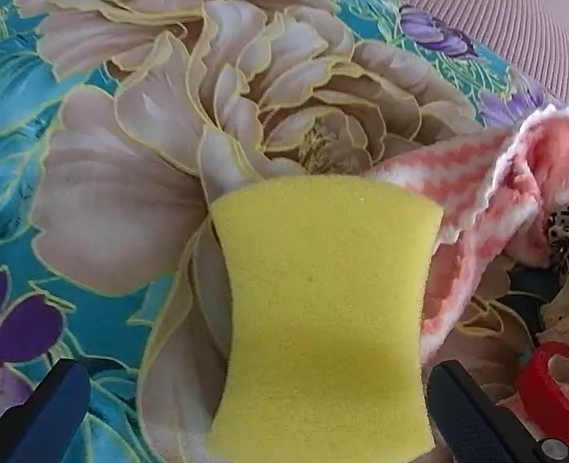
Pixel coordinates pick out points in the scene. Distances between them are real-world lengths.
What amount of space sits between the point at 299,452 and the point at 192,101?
168mm

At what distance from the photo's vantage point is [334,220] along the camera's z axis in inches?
4.82

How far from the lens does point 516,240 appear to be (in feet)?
0.588

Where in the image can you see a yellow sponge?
(322,329)

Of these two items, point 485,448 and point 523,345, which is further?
point 523,345

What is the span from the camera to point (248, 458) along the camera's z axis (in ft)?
0.371

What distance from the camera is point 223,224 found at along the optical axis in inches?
4.79

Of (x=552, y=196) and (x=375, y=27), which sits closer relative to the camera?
(x=552, y=196)

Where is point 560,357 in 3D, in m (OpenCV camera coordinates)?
(0.119, 0.052, 0.137)

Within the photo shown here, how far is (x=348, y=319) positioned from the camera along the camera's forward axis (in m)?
0.121

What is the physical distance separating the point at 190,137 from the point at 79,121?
5.9 cm

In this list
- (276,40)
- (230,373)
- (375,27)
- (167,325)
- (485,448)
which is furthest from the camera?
(375,27)

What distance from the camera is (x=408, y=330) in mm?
125

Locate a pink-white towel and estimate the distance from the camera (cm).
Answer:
[487, 198], 15.7 cm

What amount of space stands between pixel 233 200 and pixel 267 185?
11mm

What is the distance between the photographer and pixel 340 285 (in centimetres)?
12.1

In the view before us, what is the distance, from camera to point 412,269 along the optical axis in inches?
4.97

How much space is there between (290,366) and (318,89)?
0.159 metres

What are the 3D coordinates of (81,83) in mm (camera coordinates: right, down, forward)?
(-109, -82, 189)
